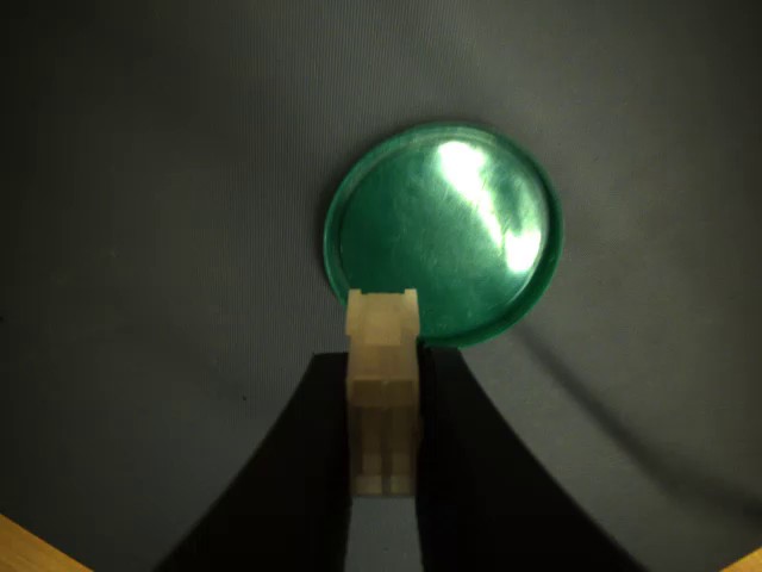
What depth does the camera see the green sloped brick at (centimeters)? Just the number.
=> Can't see any green sloped brick
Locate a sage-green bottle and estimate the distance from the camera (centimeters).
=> No sage-green bottle in this image
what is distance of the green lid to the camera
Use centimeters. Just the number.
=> 30.0
